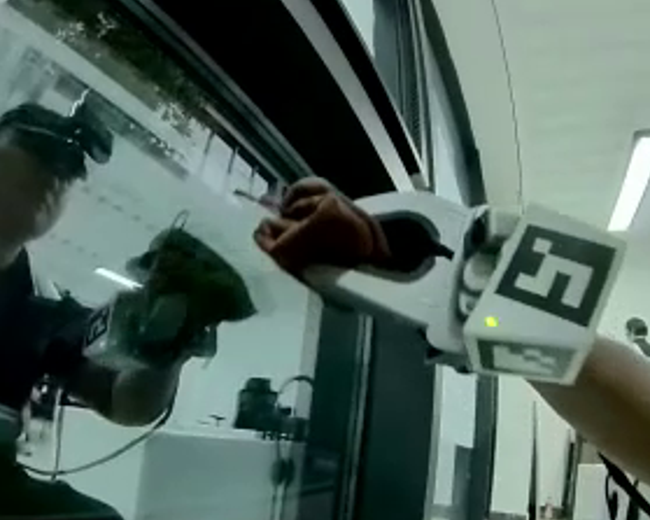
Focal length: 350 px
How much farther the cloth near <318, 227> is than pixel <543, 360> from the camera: 6 centimetres.
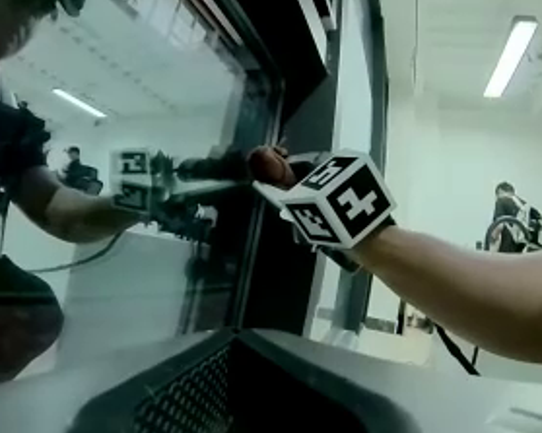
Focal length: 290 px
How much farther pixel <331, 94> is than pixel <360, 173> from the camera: 23 centimetres.
